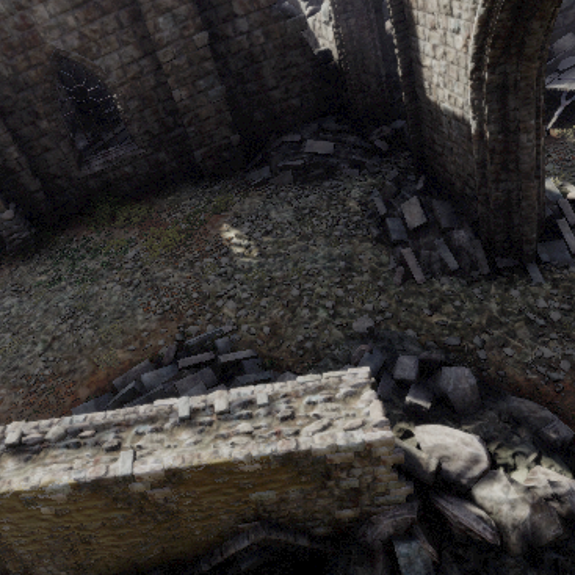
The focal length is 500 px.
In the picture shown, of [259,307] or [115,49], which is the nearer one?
[259,307]

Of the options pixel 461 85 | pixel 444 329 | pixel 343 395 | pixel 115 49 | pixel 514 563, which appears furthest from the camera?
pixel 115 49

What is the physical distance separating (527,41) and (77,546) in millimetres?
8183

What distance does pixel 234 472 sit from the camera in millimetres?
5579

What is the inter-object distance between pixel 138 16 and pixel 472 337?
9.96 meters

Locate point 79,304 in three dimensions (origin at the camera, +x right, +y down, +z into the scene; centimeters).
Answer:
(-444, 35, 1032)

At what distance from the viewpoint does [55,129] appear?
12.1 m

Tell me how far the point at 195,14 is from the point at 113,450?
988 cm

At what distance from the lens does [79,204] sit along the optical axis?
1358 centimetres

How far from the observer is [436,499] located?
22.0 feet

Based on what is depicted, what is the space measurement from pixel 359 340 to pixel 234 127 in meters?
7.24

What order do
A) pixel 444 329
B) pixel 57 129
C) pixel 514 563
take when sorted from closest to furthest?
pixel 514 563
pixel 444 329
pixel 57 129

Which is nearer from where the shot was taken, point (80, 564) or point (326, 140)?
point (80, 564)

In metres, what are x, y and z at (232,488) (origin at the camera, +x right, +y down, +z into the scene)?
(-0.63, 2.11, 5.76)

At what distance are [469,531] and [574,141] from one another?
886 centimetres

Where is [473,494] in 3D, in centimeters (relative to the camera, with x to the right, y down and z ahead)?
(214, 237, 678)

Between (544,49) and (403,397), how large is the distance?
512cm

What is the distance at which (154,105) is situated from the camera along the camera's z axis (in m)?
12.4

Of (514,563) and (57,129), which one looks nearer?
(514,563)

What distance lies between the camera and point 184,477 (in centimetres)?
553

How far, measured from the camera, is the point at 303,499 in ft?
20.2

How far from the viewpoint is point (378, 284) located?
31.1ft

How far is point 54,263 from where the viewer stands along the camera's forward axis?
11746mm
